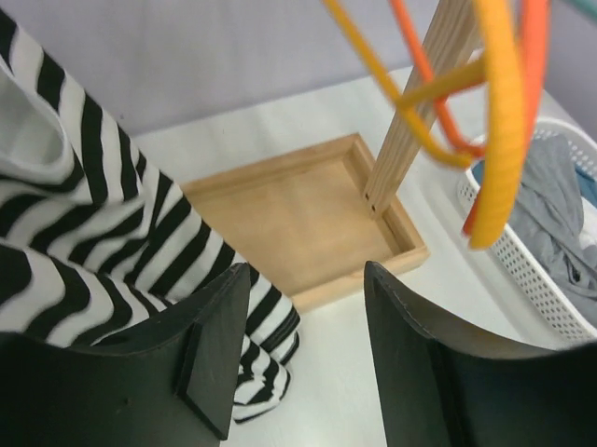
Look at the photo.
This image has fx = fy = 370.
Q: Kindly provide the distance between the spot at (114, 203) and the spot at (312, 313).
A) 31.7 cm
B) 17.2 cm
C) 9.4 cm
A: A
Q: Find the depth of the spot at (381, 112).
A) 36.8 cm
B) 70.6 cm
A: B
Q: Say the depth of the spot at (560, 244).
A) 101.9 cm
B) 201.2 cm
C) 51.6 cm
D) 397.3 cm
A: C
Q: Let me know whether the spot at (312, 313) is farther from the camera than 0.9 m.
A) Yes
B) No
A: B
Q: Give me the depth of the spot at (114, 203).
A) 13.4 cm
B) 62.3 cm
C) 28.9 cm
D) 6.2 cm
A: C
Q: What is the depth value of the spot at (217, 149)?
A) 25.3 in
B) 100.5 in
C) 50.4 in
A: A
